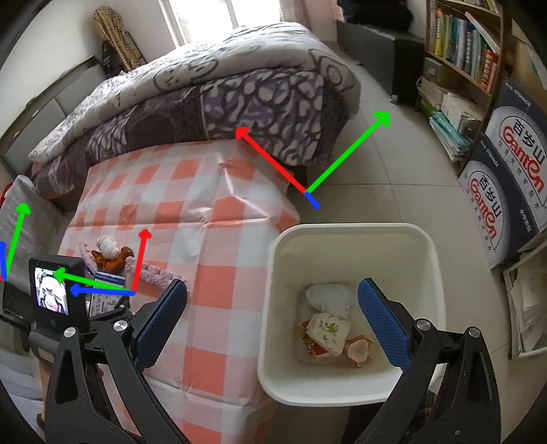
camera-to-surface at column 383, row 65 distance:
77 cm.
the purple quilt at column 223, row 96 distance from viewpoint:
40 cm.
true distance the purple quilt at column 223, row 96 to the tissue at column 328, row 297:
49 cm.
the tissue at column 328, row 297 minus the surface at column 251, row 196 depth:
9 cm.
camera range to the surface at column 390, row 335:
7 cm.
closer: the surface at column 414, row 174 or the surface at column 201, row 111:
The surface at column 201, row 111.
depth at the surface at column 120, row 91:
47 cm.
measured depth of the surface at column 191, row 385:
19 cm.
